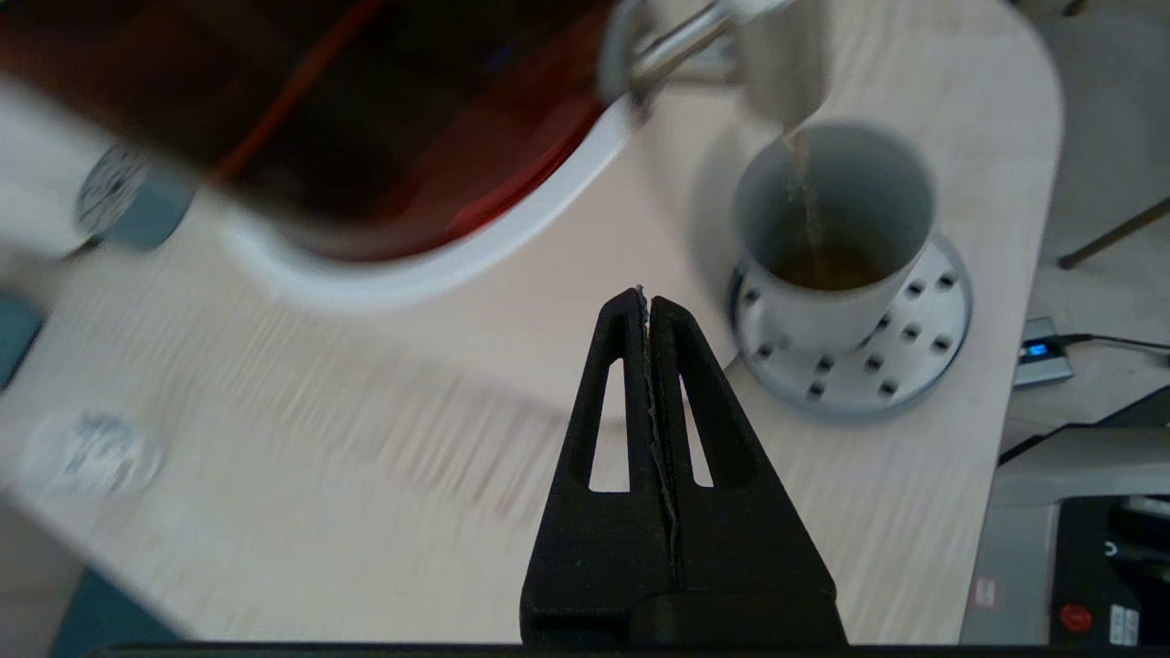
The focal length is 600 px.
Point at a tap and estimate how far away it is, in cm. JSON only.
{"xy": [749, 44], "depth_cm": 15.1}
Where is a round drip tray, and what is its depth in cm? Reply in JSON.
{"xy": [863, 382], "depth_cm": 30.3}
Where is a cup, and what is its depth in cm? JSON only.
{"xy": [830, 261], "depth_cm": 30.6}
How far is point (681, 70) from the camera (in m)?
0.180
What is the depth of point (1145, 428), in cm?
69.9
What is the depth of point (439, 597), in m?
0.407
